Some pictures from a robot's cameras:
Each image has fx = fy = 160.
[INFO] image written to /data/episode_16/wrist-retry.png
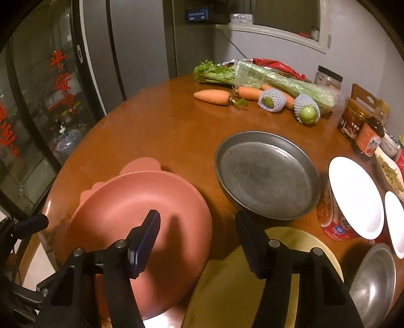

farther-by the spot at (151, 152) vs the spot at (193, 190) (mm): 79
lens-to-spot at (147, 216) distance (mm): 105
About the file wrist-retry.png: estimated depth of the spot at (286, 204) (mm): 157
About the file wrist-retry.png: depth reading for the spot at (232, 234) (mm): 141
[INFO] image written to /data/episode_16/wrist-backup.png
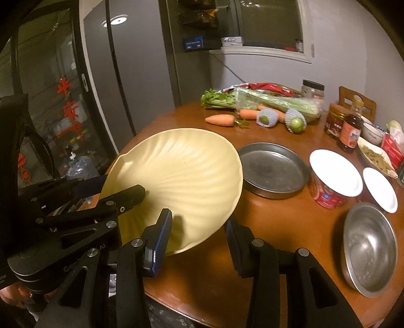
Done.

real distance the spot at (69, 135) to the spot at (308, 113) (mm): 1793
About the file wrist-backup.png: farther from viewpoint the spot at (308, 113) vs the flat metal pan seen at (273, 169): spot at (308, 113)
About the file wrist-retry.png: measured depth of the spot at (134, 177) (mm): 155
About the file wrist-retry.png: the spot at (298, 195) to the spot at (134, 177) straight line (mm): 193
